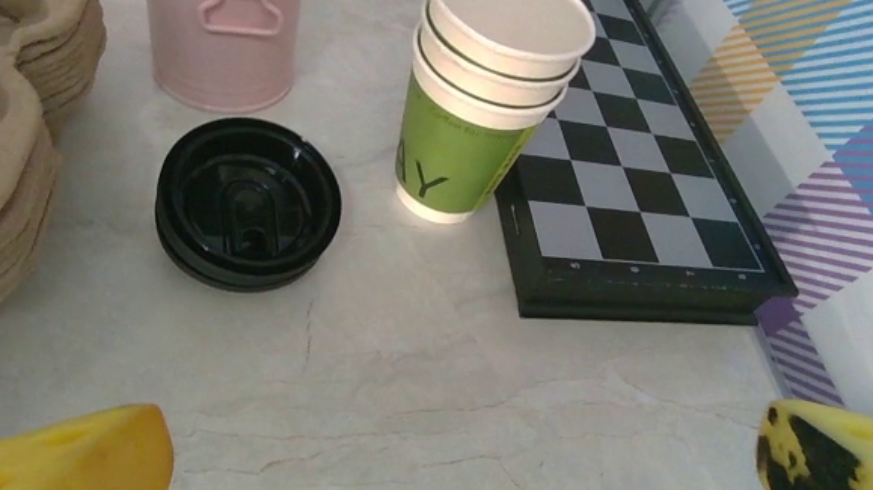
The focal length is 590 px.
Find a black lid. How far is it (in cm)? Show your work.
Location: (248, 196)
Edge pixels: (156, 204), (340, 204)
Span in pixels = 340 - 156 = 184 px
Real span ≈ 8.9 cm
Distance = focal length · real span / span in pixels = 590 · 8.9 / 184 = 28.5 cm
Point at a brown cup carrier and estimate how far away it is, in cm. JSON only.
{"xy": [36, 27], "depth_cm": 26.8}
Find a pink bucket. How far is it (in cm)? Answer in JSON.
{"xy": [222, 5], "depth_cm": 32.7}
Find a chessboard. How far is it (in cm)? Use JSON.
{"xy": [631, 223], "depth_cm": 37.6}
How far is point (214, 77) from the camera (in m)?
0.37
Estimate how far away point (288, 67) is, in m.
0.40
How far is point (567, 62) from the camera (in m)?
0.29
